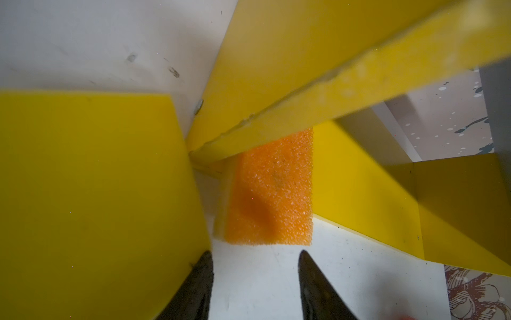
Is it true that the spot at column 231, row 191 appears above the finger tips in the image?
Yes.
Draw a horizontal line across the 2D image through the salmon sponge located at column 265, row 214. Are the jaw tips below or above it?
In the 2D image, the jaw tips are below the salmon sponge located at column 265, row 214.
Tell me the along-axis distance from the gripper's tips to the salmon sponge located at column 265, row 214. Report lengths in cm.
For the fingertips to be even with the salmon sponge located at column 265, row 214, the arm must advance 2.0 cm.
